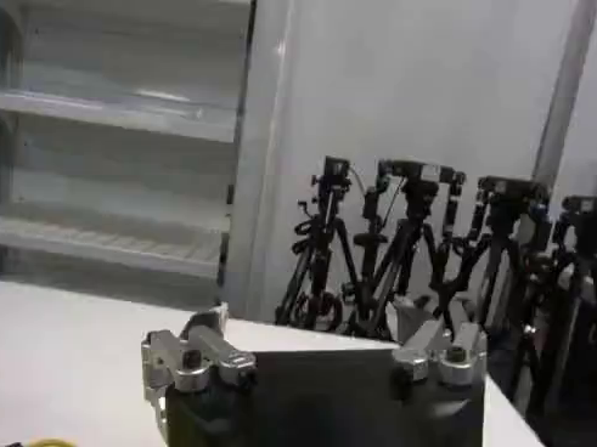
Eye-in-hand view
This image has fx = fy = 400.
(1) I'm trying to tell which is farther from the camera, the spot at pixel <136, 405> or the spot at pixel <202, 28>. Answer in a sentence.
Solution: Comparing the spot at pixel <202, 28> and the spot at pixel <136, 405>, the more distant object is the spot at pixel <202, 28>.
(2) How far away from the viewer does the spot at pixel <510, 209> sit? Answer in a sentence.
Solution: In camera coordinates, the spot at pixel <510, 209> has a depth of 1.17m.
(3) Estimate the distance from the camera to the spot at pixel <448, 267>. Answer in a sentence.
Solution: The depth at the spot at pixel <448, 267> is 1.45m.
